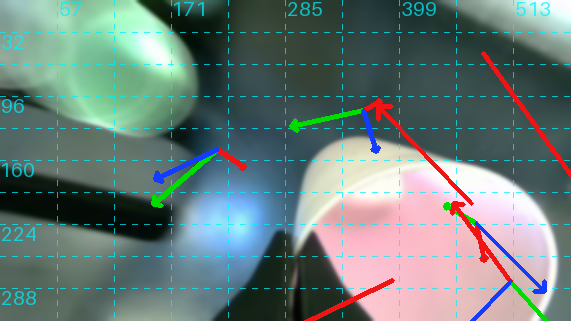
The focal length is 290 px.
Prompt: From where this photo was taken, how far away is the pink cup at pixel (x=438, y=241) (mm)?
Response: 132 mm

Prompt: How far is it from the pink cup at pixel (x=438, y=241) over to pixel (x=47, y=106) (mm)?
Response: 297 mm

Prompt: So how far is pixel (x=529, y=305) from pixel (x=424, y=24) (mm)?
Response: 276 mm

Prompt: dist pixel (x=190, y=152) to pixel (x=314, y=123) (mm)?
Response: 123 mm

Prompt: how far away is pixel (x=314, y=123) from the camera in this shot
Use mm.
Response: 288 mm

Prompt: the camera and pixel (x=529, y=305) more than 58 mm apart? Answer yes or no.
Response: yes

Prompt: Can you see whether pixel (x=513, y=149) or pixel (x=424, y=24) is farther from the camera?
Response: pixel (x=513, y=149)

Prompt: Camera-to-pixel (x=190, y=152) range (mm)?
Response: 269 mm

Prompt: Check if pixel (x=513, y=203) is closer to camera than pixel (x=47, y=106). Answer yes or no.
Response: yes

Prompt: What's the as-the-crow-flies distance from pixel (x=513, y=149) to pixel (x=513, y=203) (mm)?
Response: 321 mm

